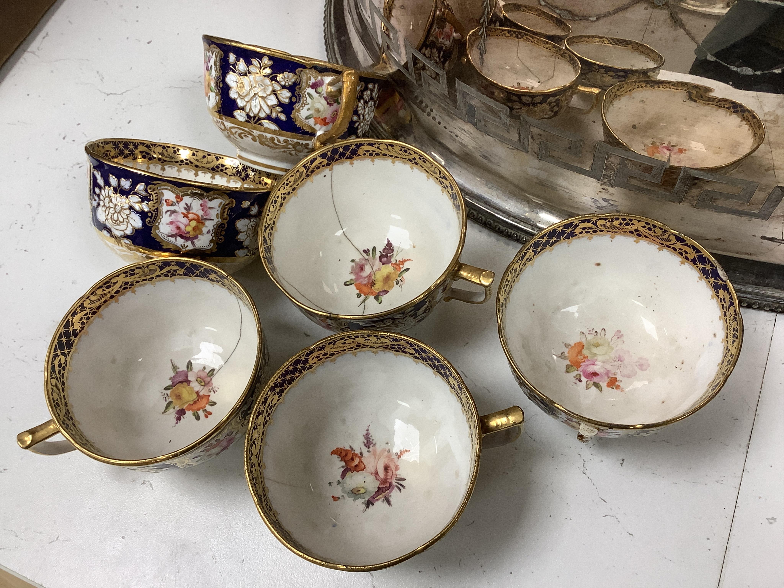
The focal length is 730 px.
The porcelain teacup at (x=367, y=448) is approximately 90 mm in width.
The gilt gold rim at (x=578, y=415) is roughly 90 mm across.
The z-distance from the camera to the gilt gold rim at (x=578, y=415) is 255 mm.
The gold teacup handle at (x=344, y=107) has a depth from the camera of 313 mm.
